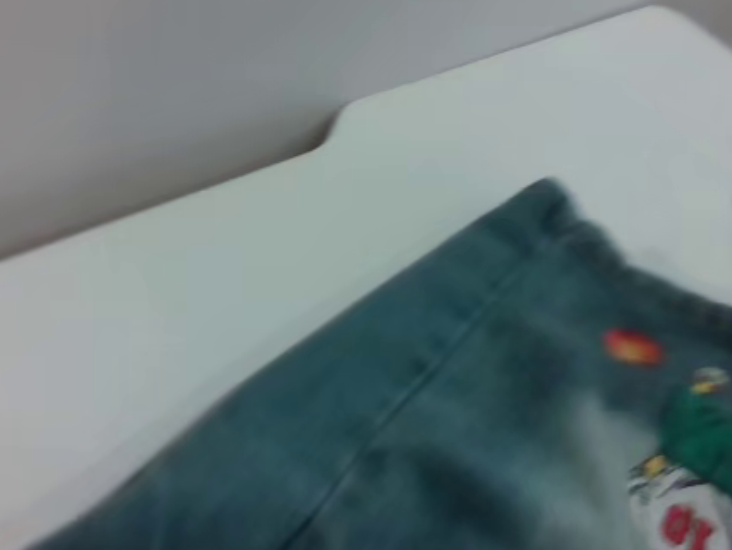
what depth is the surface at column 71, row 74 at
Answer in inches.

16.4 in

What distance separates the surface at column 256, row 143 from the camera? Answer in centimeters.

56.3 cm

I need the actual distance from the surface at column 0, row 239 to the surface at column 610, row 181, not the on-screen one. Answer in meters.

0.367 m

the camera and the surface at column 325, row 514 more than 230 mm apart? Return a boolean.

True

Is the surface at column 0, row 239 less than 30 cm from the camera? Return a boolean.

False

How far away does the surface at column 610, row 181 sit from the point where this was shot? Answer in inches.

25.6 in

